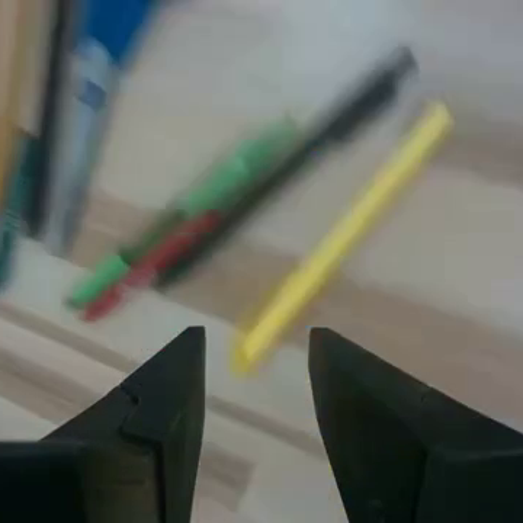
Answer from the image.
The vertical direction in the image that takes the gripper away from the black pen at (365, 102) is down.
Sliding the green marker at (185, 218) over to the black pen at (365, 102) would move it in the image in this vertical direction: up.
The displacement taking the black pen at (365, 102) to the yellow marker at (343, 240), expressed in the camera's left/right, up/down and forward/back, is 0.008 m to the left, 0.056 m down and 0.006 m forward.
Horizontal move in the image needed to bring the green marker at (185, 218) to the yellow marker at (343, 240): right.
